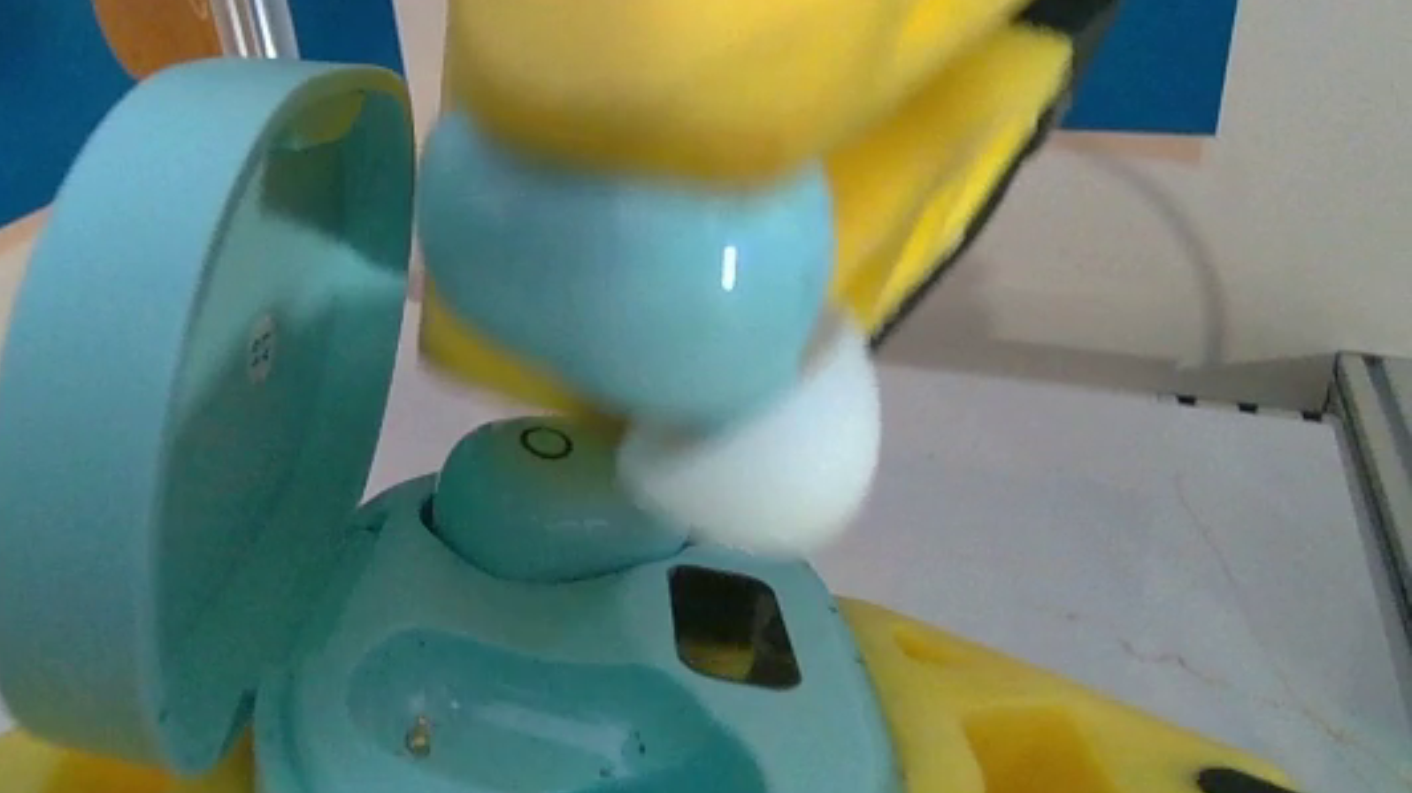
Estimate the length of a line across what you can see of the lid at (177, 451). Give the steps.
Physical size ~ 3.6 cm
Edges: (110, 753), (264, 62)
Apparent size = sqrt((264 - 110)**2 + (753 - 62)**2) = 708 px
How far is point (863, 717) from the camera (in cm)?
6.2
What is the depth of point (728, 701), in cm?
6.1
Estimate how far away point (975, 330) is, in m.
0.68
